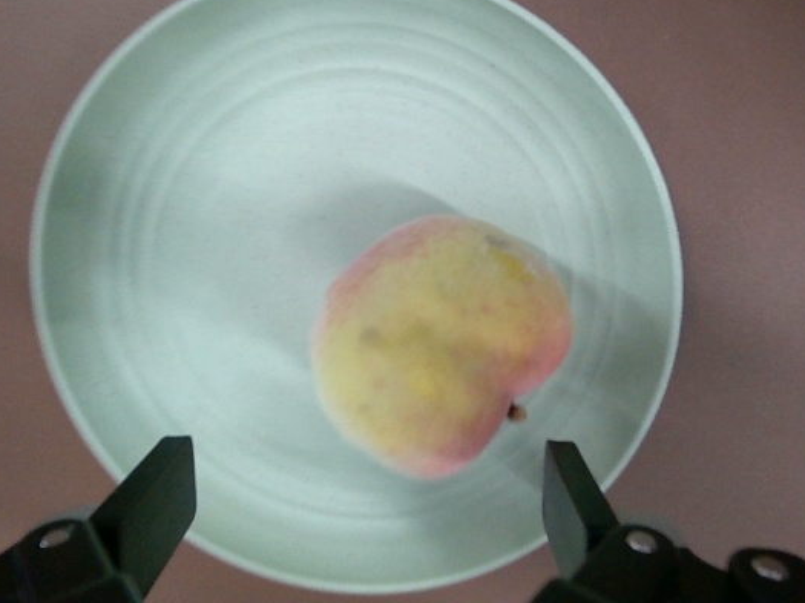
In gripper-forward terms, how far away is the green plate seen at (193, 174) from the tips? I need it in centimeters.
Around 7.1 cm forward.

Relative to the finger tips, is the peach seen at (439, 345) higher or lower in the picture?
In the picture, the peach seen at (439, 345) appears higher than the finger tips.

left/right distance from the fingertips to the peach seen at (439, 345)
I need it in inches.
Roughly 0.7 in to the right for the peach seen at (439, 345).

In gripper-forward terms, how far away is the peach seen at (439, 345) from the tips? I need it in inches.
Looks like 0.3 in.

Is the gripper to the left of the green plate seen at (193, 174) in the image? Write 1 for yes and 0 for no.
0

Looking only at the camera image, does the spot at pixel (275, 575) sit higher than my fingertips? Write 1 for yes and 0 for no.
0.

